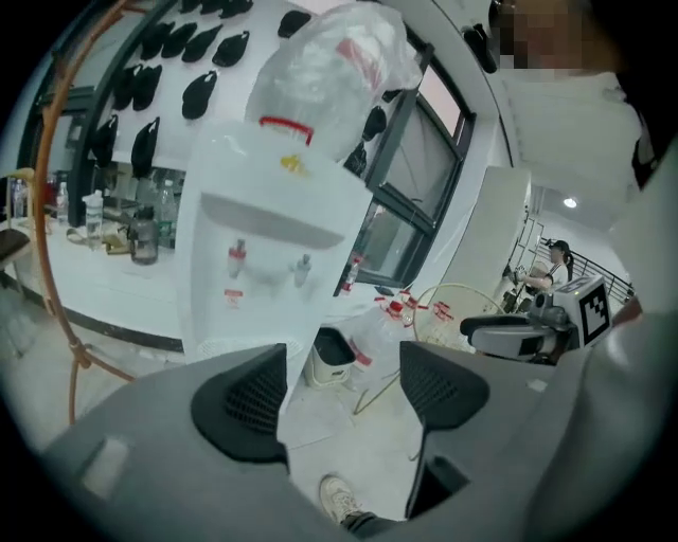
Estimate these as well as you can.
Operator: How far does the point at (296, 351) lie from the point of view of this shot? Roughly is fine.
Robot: approximately 35 centimeters
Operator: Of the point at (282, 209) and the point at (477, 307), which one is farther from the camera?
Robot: the point at (477, 307)
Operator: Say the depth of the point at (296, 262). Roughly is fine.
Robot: approximately 30 centimeters
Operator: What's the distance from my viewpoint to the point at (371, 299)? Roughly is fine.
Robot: approximately 107 centimeters
